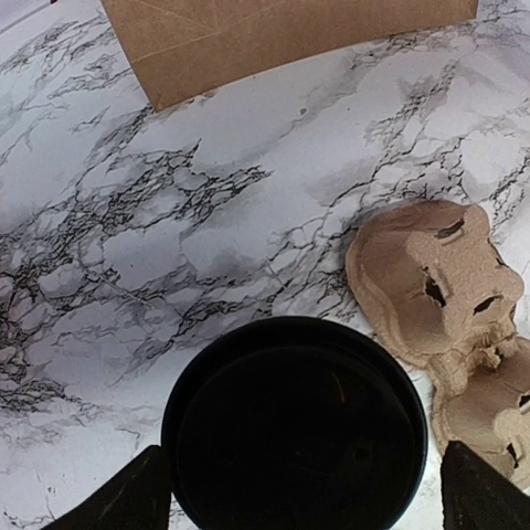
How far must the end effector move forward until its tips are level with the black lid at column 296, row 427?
Around 1.5 centimetres
